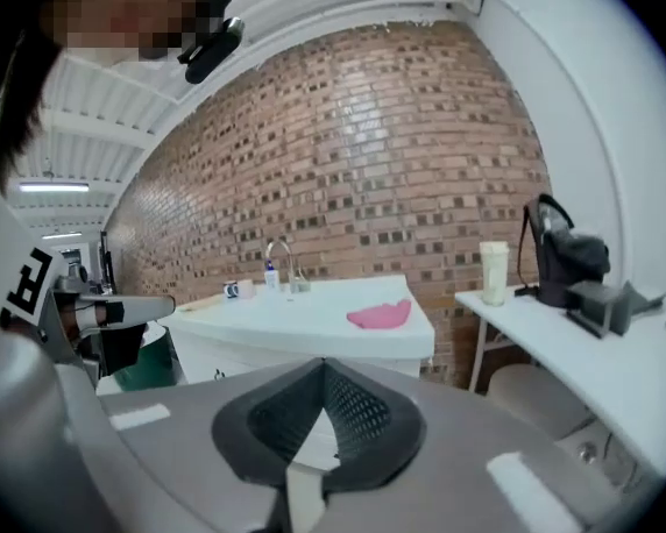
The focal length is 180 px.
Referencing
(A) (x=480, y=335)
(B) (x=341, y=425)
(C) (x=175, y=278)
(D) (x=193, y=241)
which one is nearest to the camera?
(B) (x=341, y=425)

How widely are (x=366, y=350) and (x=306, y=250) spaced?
64.4 cm

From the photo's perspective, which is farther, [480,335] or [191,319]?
[480,335]

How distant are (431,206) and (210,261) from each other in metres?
1.372

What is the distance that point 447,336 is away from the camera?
28.83 inches

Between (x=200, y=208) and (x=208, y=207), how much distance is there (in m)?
0.101

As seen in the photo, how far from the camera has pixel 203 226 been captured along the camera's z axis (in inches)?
42.20

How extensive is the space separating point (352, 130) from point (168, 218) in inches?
65.72

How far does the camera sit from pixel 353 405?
0.073 metres

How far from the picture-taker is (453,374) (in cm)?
73.2

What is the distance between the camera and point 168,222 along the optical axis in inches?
47.89

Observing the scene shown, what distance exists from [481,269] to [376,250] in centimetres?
49.4

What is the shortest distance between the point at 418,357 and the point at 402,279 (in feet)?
1.596

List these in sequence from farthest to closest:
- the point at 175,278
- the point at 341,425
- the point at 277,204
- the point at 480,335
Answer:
the point at 175,278
the point at 277,204
the point at 480,335
the point at 341,425

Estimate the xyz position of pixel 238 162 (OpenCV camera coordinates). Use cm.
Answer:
(-59.2, -66.4, 93.8)

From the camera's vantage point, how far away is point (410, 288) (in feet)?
2.503

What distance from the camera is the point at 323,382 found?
0.317ft

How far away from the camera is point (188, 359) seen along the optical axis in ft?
1.906

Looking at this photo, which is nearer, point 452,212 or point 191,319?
point 191,319

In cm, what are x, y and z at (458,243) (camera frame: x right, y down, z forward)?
(55.1, -10.2, 68.6)

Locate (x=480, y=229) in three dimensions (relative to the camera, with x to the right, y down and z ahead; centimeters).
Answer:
(65.5, -16.6, 65.1)

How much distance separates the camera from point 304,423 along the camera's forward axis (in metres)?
0.080

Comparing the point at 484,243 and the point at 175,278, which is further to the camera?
the point at 175,278
